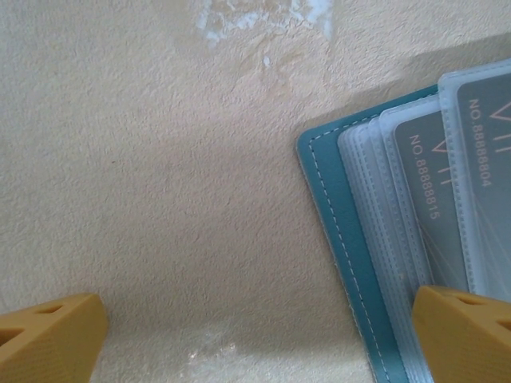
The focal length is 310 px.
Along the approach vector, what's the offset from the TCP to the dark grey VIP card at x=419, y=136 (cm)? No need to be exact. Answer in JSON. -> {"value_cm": 2}
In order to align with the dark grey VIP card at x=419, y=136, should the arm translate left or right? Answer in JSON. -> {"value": "right"}
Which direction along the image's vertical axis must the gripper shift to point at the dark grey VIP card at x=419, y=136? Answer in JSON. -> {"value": "up"}
